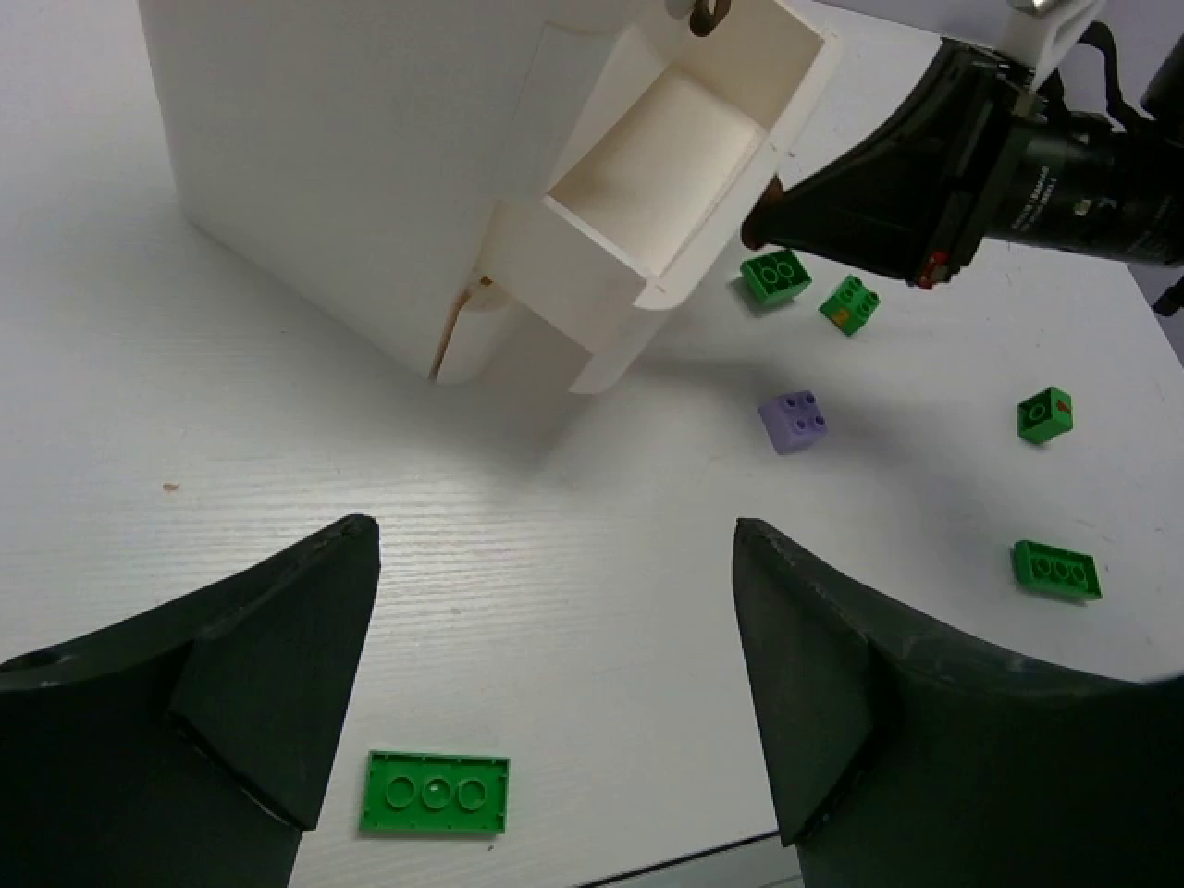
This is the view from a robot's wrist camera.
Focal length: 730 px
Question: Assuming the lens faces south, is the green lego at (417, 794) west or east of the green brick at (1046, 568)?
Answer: east

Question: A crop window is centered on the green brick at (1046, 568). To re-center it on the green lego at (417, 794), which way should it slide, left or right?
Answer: left

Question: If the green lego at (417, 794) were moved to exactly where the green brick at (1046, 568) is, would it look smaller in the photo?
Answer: yes

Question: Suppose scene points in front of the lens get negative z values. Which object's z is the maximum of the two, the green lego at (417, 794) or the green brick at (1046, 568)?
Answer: the green lego

